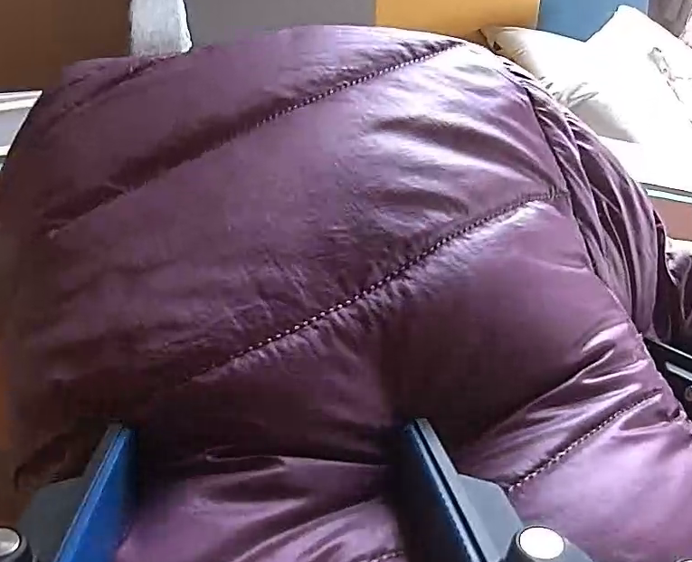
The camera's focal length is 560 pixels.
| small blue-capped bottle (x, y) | small blue-capped bottle not found |
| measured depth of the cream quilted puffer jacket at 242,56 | not in this picture |
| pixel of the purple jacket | 319,276 |
